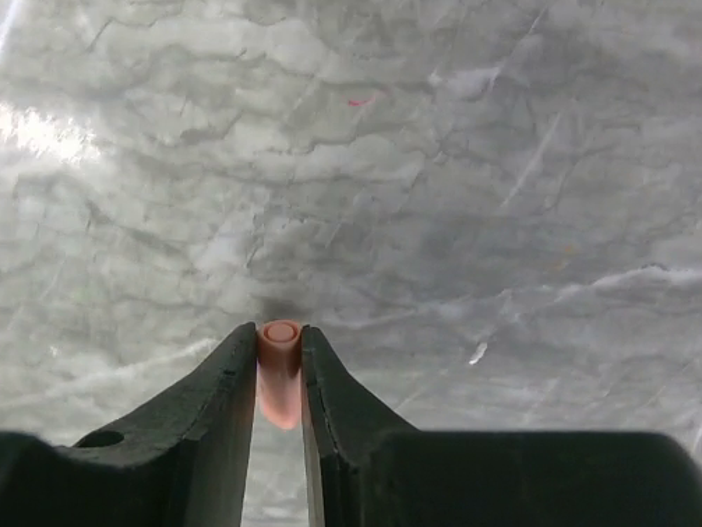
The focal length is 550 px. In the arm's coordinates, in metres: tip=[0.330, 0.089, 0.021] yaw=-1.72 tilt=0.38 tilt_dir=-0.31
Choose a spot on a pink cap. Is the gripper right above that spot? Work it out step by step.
Pink cap: at (278, 382)
Going straight down, the gripper lands at: (277, 339)
Error right in the picture ≈ 0.000 m
Error up in the picture ≈ -0.012 m
Picture right, in the arm's axes = (cos(yaw), sin(yaw)) = (cos(-1.72), sin(-1.72)) = (-0.149, -0.989)
Picture up, in the arm's axes = (-sin(yaw), cos(yaw)) = (0.989, -0.149)
Move = error right × picture right + error up × picture up = 0.000 × (-0.149, -0.989) + (-0.012) × (0.989, -0.149) = (-0.012, 0.002) m
Goal = tip + move = (0.330, 0.089) + (-0.012, 0.002) = (0.318, 0.091) m
Distance to move = √((-0.012)² + 0.002²) = 0.012 m
Lined up (within 0.02 m)? 0.012 < 0.02, so yes
